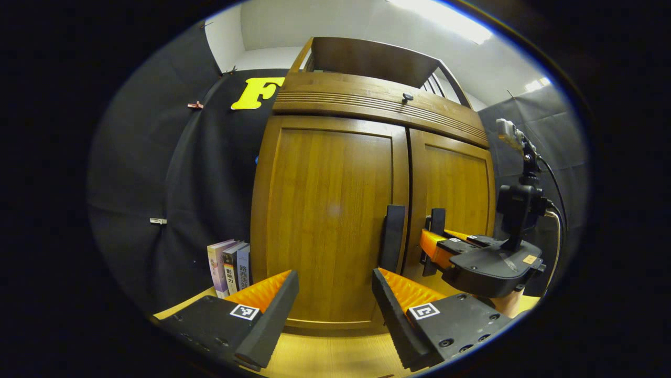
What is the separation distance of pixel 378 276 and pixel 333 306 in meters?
0.22

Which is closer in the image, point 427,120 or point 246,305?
point 246,305

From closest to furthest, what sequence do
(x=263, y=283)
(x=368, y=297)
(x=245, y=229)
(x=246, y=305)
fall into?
(x=246, y=305) < (x=263, y=283) < (x=368, y=297) < (x=245, y=229)

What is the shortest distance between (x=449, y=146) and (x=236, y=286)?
70.0 cm

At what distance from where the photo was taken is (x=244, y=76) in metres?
0.75

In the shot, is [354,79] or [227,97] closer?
[354,79]

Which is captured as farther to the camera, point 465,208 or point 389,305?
point 465,208

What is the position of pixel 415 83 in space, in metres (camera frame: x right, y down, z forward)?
(0.435, -0.649, 0.640)

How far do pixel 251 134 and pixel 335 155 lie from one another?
25.42 inches

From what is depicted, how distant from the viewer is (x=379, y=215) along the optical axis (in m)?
0.28

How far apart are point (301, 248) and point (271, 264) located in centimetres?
6.7

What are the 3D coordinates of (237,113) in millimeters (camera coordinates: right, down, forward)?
(-526, -482, 712)

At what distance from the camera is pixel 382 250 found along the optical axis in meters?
0.25

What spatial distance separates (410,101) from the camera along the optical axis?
311 mm

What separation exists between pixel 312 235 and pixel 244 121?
797 millimetres

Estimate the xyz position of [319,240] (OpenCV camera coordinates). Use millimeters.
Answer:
(-25, 95, 274)

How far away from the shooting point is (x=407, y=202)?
11.24 inches

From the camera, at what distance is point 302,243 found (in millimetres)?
271

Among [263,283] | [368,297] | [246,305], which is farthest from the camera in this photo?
[368,297]

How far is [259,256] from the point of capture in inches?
10.14

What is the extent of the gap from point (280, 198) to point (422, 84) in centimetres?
93.8

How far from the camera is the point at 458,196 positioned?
0.945ft

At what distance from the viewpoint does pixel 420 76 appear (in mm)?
572
